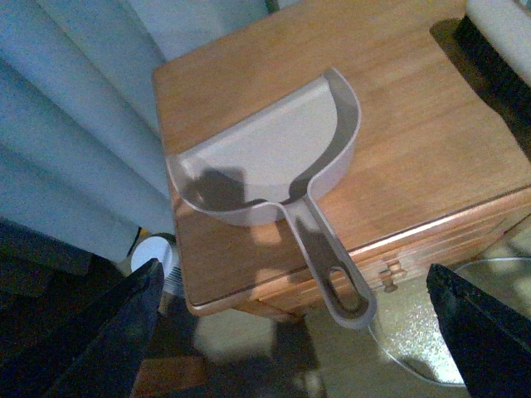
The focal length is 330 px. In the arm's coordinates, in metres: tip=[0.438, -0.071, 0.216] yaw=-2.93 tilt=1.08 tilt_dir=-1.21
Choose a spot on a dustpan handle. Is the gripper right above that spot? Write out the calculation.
Dustpan handle: at (323, 250)
Where the gripper would land: (351, 380)
Offset right in the image ≈ 0.001 m
Offset up in the image ≈ 0.066 m
Image right, in the arm's axes = (cos(yaw), sin(yaw)) = (cos(-2.93), sin(-2.93)) = (-0.978, -0.210)
Image up, in the arm's axes = (-sin(yaw), cos(yaw)) = (0.210, -0.978)
Move = offset right × image right + offset up × image up = 0.001 × (-0.978, -0.210) + 0.066 × (0.210, -0.978) = (0.013, -0.065) m
New position = tip + move = (0.438, -0.071) + (0.013, -0.065) = (0.451, -0.136) m
Distance to move = √(0.013² + (-0.065)²) = 0.066 m
Lined up (within 0.02 m)? 0.066 ≥ 0.02, so no
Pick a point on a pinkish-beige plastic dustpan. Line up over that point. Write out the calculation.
Pinkish-beige plastic dustpan: at (262, 172)
Where the gripper would land: (351, 380)
Offset right in the image ≈ -0.067 m
Offset up in the image ≈ 0.197 m
Image right, in the arm's axes = (cos(yaw), sin(yaw)) = (cos(-2.93), sin(-2.93)) = (-0.978, -0.210)
Image up, in the arm's axes = (-sin(yaw), cos(yaw)) = (0.210, -0.978)
Move = offset right × image right + offset up × image up = -0.067 × (-0.978, -0.210) + 0.197 × (0.210, -0.978) = (0.107, -0.179) m
New position = tip + move = (0.438, -0.071) + (0.107, -0.179) = (0.545, -0.250) m
Distance to move = √(0.107² + (-0.179)²) = 0.209 m
Lined up before the move (within 0.02 m)? 0.209 ≥ 0.02, so no
